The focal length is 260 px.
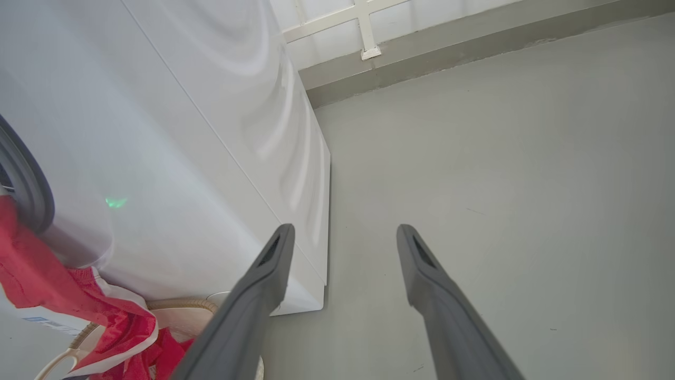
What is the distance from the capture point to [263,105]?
36.0 cm

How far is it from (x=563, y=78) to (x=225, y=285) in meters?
0.977

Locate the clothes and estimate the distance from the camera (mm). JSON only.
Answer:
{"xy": [106, 311], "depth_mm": 331}

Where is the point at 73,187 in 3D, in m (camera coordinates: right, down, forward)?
(-0.263, -0.024, 0.247)

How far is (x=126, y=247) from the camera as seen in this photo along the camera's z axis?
0.944 ft

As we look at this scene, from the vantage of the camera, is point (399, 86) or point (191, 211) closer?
point (191, 211)

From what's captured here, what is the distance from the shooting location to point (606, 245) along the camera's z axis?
38.9 centimetres

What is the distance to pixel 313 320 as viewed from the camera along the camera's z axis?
0.455 meters

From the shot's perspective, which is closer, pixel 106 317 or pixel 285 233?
pixel 285 233

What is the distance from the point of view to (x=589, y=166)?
48.9cm

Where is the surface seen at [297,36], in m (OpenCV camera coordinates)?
(-0.156, -0.671, 0.980)

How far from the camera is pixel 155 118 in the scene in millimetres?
182

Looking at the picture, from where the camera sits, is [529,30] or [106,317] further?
[529,30]

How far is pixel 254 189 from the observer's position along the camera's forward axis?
0.295 m

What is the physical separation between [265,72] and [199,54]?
16.7 centimetres

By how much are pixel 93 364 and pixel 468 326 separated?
1.538ft

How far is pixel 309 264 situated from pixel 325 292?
0.103 metres

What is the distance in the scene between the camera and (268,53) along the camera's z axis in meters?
0.425
